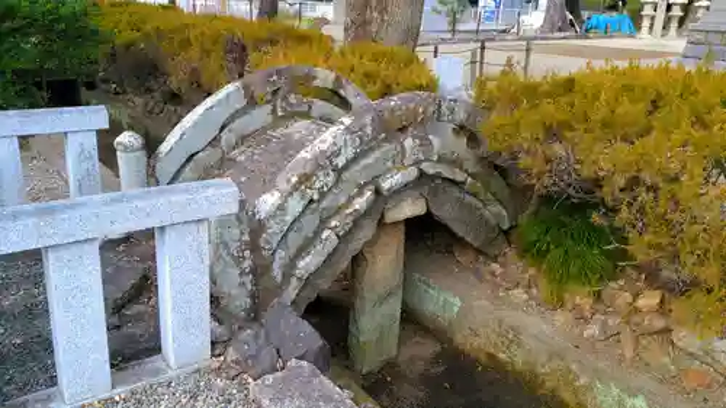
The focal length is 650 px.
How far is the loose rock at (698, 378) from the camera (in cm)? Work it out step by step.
Edge pixels: (680, 378), (712, 378)
True size ≈ 19.5 cm
Apparent size = 712 − 680 = 32 px
Distance from the camera = focal length × true size ÷ apparent size = 650 × 19.5 ÷ 32 = 396.1 cm
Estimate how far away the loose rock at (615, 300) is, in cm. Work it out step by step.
Edge pixels: (601, 292), (631, 304)
True size ≈ 22.7 cm
Apparent size = √((631 − 601)² + (304 − 292)²) = 32 px
Distance from the camera = focal length × true size ÷ apparent size = 650 × 22.7 ÷ 32 = 461.1 cm
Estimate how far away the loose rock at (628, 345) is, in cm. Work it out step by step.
Edge pixels: (628, 325), (628, 360)
True size ≈ 23.3 cm
Apparent size = 360 − 325 = 35 px
Distance from the camera = focal length × true size ÷ apparent size = 650 × 23.3 ÷ 35 = 432.7 cm
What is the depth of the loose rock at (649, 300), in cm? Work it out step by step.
Edge pixels: (633, 303), (661, 303)
True size ≈ 18.0 cm
Apparent size = 661 − 633 = 28 px
Distance from the camera = focal length × true size ÷ apparent size = 650 × 18.0 ÷ 28 = 417.9 cm
